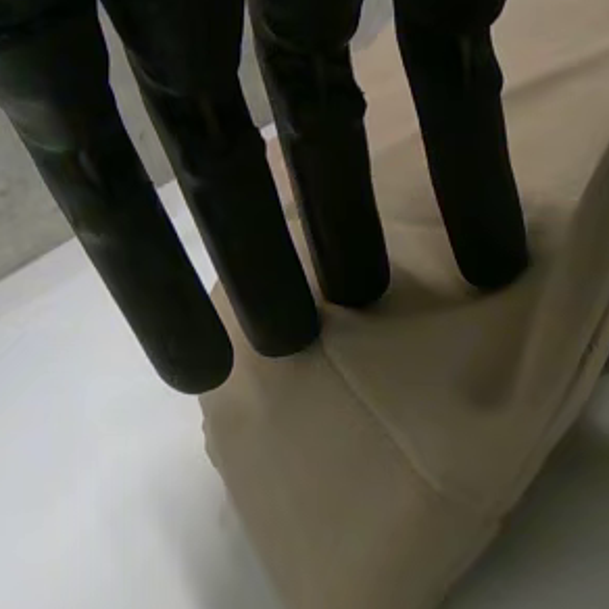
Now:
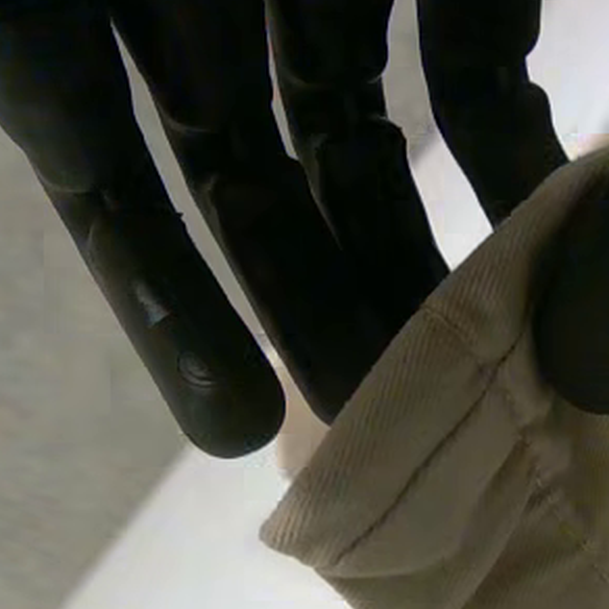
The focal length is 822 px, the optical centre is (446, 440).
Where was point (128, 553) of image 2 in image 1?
out of view
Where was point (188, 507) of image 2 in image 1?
out of view
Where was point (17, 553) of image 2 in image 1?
out of view
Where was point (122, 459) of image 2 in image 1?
out of view
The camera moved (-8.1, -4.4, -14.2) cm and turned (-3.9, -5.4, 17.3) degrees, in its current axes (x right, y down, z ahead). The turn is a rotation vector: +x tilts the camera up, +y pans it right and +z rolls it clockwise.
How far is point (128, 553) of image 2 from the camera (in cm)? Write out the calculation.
In image 1: out of view, so can't triangulate
Depth by eye ~ 71.5 cm
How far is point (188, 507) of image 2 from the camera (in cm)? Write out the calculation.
In image 1: out of view, so can't triangulate
Depth by eye ~ 68.9 cm
